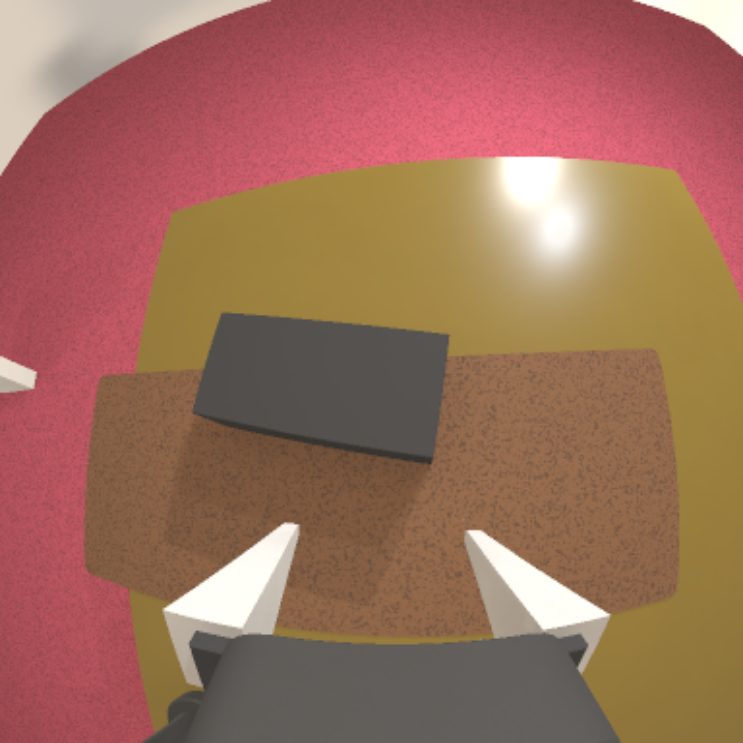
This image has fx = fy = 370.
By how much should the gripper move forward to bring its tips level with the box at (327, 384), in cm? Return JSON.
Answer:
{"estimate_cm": 11.4}
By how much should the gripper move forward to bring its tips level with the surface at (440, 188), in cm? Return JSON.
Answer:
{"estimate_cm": 25.4}
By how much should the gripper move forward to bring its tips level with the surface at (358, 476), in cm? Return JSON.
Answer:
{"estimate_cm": 14.4}
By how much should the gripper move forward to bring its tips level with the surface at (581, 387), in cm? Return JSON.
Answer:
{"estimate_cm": 14.5}
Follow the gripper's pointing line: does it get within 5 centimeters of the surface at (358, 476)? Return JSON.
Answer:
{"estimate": true}
